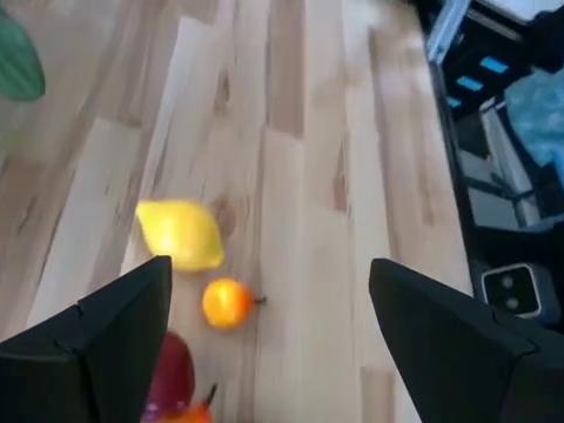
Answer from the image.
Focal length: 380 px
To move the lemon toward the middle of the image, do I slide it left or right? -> right
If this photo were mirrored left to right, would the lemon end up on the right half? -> yes
